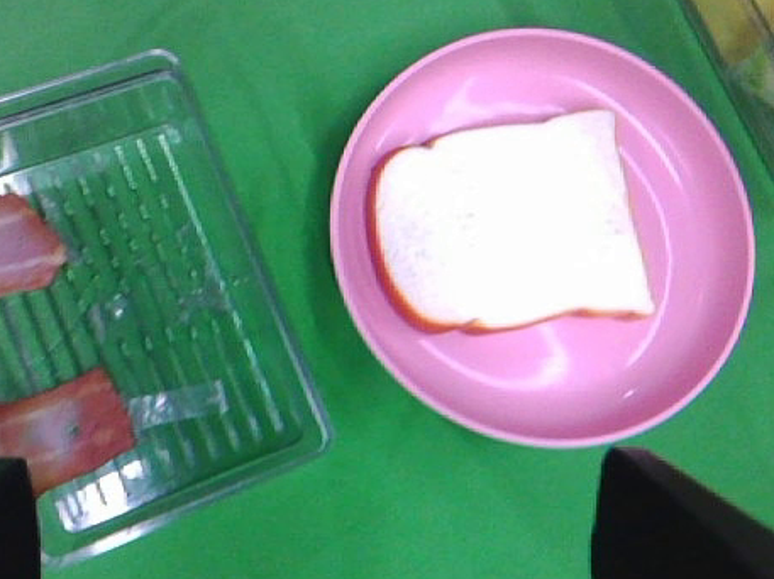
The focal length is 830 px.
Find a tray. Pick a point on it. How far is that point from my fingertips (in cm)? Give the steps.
Where the fingertips would meet: at (312, 512), depth ≈ 12.1 cm
Tray: at (160, 300), depth ≈ 40.4 cm
Ahead = object depth − fingertip depth = 40.4 − 12.1 = 28.3 cm
Right of the fingertips ≈ -7.4 cm
Down from the fingertips ≈ -2.8 cm
Straight-line distance = √(ahead² + right² + down²) = √(28.3² + (-7.4)² + (-2.8)²) = 29.4 cm
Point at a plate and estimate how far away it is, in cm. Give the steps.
Location: (563, 381)
Opposite edges: (331, 237), (752, 237)
Span in the image = 752 − 331 = 421 px
Real span ≈ 20.9 cm
Depth = focal length × real span / span in the image = 830 × 20.9 / 421 = 41.2 cm
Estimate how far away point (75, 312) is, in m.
0.40
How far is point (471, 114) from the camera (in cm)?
42.7
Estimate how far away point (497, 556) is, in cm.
40.8
